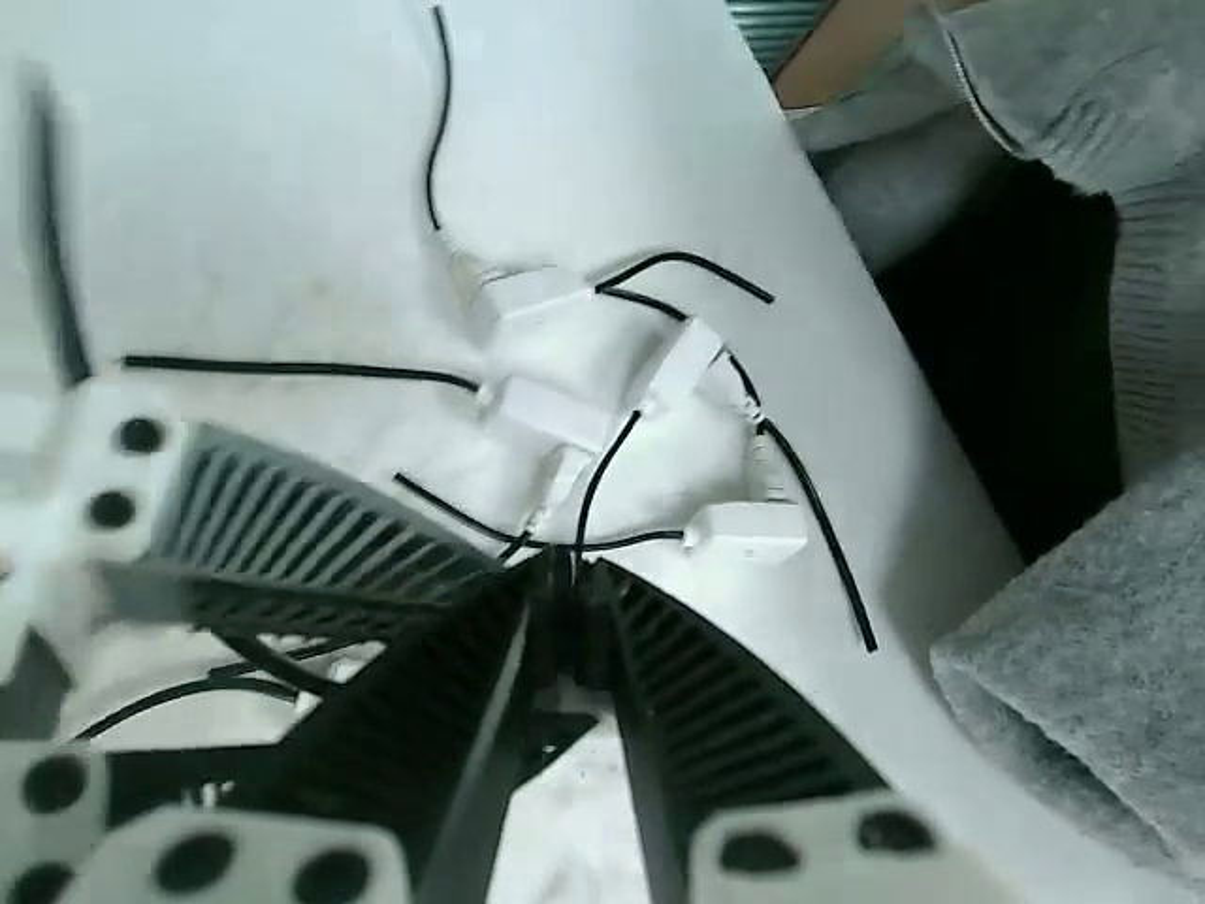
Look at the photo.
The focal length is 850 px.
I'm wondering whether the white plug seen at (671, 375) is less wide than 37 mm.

Yes

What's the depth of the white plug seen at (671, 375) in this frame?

Depth: 36.1 cm.

